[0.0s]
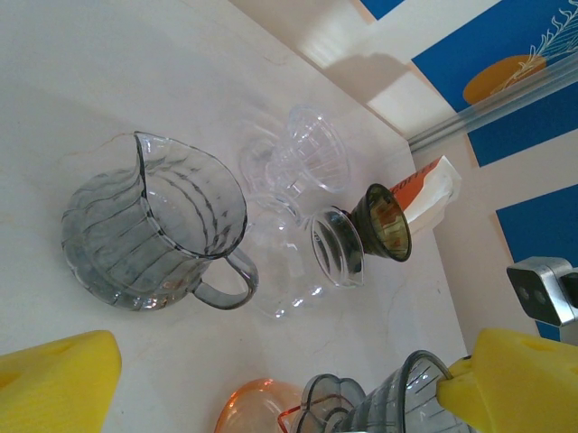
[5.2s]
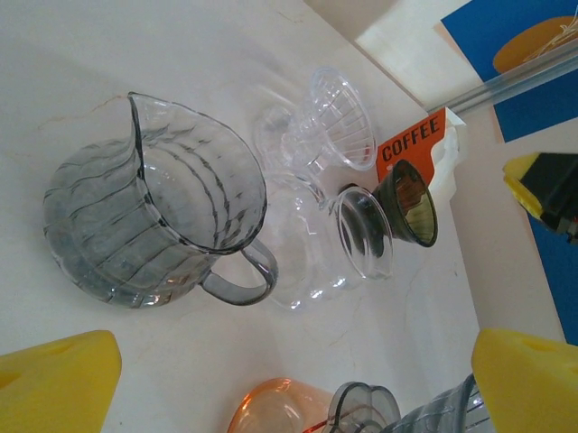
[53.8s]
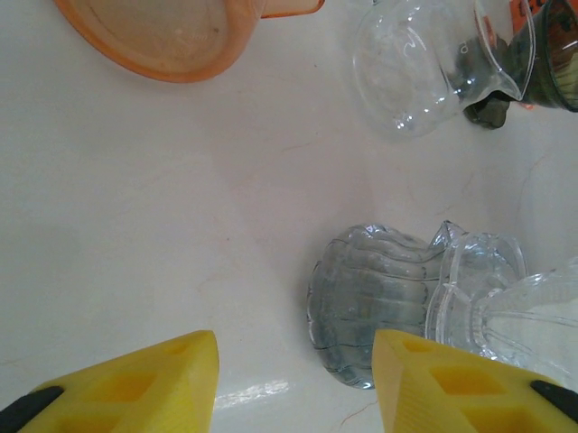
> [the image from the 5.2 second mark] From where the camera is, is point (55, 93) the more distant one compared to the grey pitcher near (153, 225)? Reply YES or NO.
YES
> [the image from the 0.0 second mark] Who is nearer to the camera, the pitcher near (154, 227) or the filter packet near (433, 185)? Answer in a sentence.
The pitcher is in front.
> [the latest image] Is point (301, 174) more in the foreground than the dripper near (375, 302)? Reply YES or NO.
NO
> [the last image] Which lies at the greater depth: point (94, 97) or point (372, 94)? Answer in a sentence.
Point (372, 94) is the more distant one.
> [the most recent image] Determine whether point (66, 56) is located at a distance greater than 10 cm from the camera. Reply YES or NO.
YES
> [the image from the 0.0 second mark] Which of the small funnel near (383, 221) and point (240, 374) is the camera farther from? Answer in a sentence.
The small funnel near (383, 221) is more distant.
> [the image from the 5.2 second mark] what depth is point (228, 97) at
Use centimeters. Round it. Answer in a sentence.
The depth is 34 cm.
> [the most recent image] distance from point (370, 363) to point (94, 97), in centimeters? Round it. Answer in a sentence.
They're about 20 cm apart.
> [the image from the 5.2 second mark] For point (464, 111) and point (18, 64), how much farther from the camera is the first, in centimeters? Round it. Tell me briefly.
60 cm.
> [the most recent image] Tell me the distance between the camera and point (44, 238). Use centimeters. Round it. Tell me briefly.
Somewhere near 15 cm.
